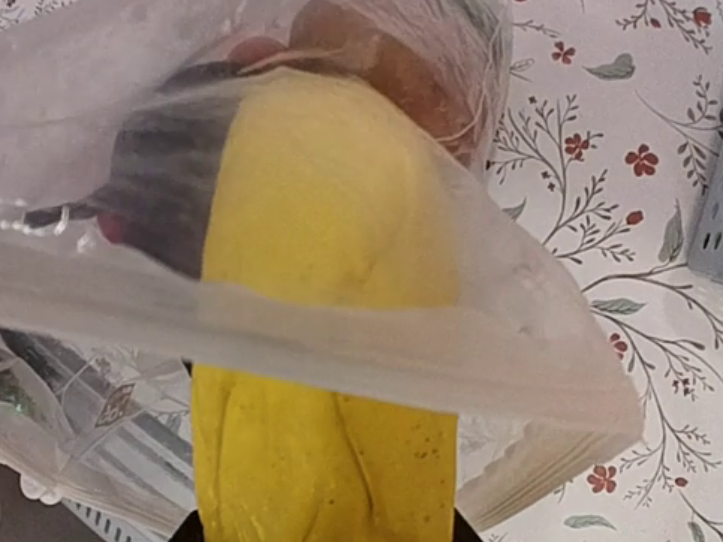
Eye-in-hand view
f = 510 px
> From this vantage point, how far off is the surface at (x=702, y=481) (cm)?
about 22.8 centimetres
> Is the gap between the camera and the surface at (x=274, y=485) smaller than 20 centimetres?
yes
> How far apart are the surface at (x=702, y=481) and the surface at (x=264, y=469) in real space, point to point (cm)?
about 27.6 centimetres
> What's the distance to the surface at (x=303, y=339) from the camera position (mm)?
about 74 millimetres
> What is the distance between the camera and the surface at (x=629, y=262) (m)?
about 0.235 metres
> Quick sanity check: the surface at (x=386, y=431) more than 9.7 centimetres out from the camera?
no
